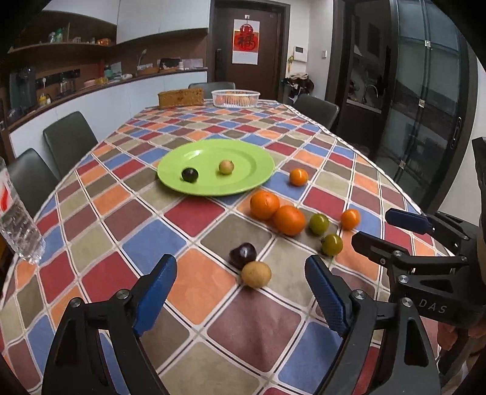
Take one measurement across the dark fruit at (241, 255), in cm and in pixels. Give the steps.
Real span ~ 3.0 cm
Edge pixels: (230, 263), (254, 247)
Span in the image = sqrt((254 - 230)**2 + (263 - 247)**2) = 29 px
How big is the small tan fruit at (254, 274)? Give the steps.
Real span ~ 2.9 cm
Edge pixels: (241, 274), (271, 274)
Span in the image = 271 - 241 = 30 px
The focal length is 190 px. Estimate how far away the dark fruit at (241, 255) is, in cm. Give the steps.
Distance from the camera = focal length * real span / span in the image = 190 * 3.0 / 29 = 19.7 cm
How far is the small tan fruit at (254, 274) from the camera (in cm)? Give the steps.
Distance from the camera = focal length * real span / span in the image = 190 * 2.9 / 30 = 18.4 cm
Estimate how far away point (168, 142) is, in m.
0.470
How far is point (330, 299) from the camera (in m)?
0.074
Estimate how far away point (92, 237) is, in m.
0.208
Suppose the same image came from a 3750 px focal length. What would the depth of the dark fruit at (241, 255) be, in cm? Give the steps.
Distance from the camera = focal length * real span / span in the image = 3750 * 3.0 / 29 = 387.9 cm
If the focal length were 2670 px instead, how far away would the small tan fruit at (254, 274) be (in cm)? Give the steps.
Distance from the camera = focal length * real span / span in the image = 2670 * 2.9 / 30 = 258.1 cm
